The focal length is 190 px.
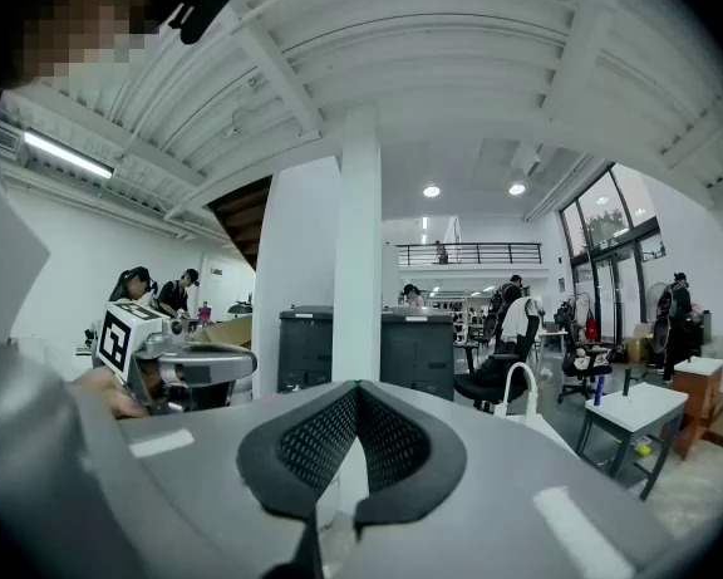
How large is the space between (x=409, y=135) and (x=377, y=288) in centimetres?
119.7

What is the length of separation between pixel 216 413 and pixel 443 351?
1256mm

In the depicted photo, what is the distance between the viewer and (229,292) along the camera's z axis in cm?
368.6

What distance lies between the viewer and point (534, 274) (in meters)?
5.048

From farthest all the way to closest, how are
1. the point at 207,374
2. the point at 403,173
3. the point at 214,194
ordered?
1. the point at 403,173
2. the point at 214,194
3. the point at 207,374

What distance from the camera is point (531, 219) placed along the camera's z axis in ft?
17.007

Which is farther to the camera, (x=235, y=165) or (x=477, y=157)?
(x=477, y=157)

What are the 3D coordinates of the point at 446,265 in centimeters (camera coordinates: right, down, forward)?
(279.6, -79.7, 593.6)

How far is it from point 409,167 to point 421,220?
2.241m

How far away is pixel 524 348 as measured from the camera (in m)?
1.196

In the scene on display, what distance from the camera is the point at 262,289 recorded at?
4.678ft

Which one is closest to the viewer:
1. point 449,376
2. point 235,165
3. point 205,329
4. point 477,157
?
point 449,376

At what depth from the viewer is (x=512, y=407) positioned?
1404 mm

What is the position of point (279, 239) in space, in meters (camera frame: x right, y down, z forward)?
(-0.735, -0.452, 1.598)

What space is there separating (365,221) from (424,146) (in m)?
4.689

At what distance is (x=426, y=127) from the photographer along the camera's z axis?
3.588ft

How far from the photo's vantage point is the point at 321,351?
49.62 inches

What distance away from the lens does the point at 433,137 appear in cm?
117.0

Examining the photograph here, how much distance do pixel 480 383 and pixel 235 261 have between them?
15.762 ft

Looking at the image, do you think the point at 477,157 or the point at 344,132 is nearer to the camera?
the point at 344,132

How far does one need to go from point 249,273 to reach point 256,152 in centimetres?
338.4

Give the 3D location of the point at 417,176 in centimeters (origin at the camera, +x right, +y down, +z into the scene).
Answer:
(164.8, -335.9, 504.6)
